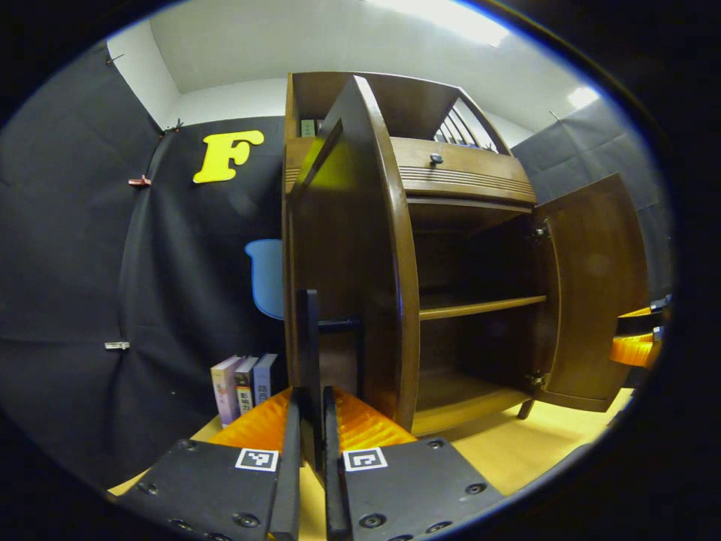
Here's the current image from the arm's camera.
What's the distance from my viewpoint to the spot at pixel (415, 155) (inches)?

16.7

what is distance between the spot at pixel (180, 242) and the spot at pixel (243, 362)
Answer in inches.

22.6

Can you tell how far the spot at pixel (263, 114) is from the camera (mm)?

920

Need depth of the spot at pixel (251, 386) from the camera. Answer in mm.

417

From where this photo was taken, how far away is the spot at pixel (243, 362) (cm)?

47.2

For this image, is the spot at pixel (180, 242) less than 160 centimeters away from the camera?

yes

